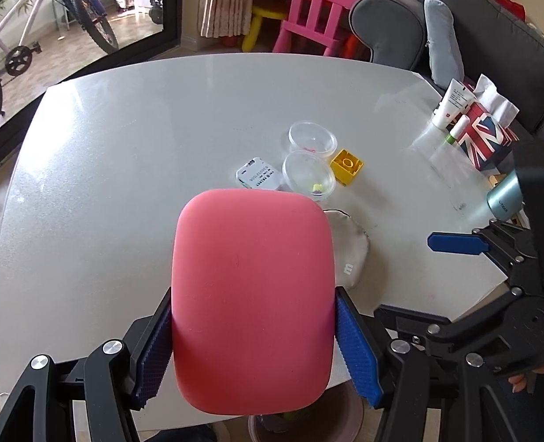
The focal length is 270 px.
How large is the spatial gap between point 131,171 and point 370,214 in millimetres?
282

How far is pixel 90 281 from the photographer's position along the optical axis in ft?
0.69

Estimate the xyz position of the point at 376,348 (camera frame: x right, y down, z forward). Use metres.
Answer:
(0.034, 0.040, 0.075)

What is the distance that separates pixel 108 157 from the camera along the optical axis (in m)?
0.28

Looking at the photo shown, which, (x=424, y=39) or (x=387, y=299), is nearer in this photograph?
(x=387, y=299)

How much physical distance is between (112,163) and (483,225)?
54.7 centimetres

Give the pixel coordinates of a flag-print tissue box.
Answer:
(483,139)

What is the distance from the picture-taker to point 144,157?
0.29 metres

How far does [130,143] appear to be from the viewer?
0.30 meters

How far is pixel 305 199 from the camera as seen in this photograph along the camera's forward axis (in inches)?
4.58

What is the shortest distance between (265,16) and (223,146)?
1230mm

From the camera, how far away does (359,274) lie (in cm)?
26.1

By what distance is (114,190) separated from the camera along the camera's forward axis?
26.0 centimetres

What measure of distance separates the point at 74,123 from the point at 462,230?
23.35 inches

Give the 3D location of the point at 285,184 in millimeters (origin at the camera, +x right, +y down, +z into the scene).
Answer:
(15, -41, 297)

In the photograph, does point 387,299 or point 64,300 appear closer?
point 64,300

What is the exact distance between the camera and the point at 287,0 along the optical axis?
109.9 centimetres

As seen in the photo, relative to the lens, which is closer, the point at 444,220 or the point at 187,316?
the point at 187,316
